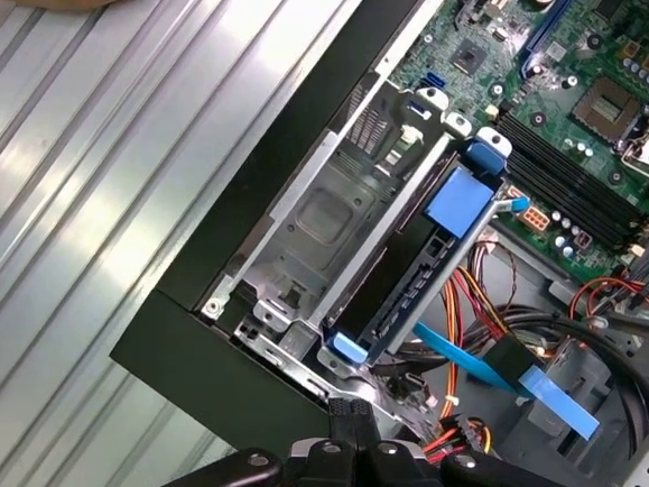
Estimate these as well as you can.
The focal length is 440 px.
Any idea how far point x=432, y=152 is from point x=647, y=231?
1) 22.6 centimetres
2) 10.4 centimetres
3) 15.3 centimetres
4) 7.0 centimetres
1
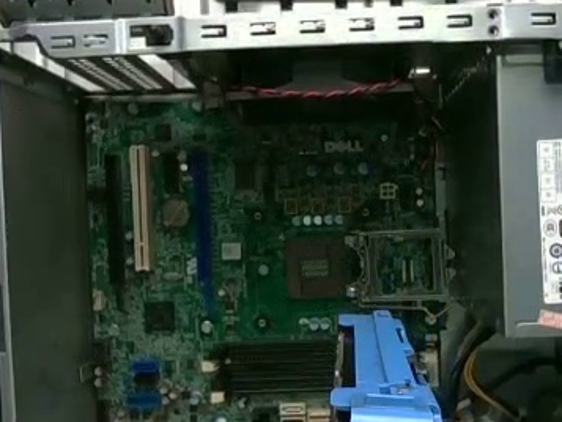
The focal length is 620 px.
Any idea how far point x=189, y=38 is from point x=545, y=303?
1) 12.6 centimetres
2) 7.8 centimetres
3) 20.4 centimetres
3
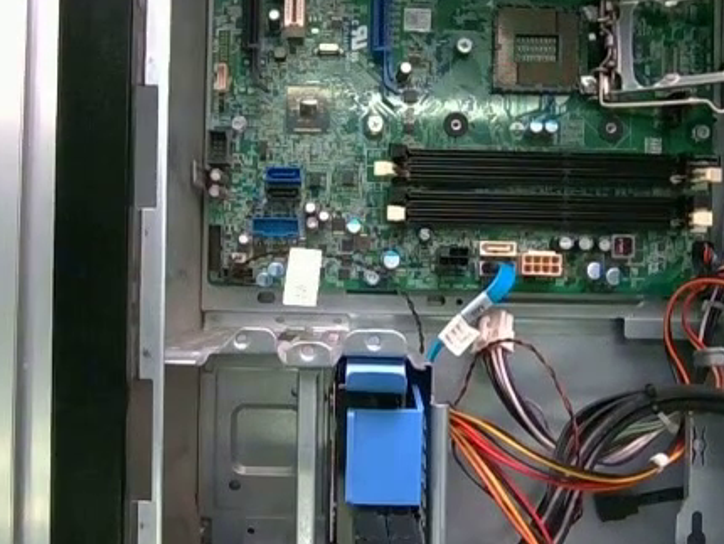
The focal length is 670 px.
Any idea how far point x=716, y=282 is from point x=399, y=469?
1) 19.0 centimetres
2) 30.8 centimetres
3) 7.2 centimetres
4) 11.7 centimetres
1
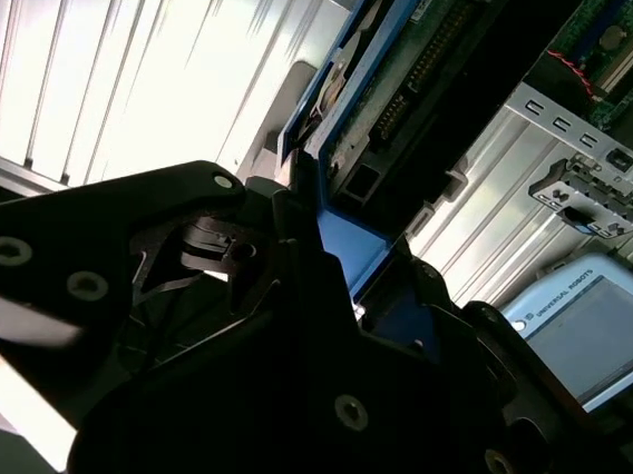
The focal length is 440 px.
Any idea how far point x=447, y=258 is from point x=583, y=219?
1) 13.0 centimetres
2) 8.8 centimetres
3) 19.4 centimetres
3
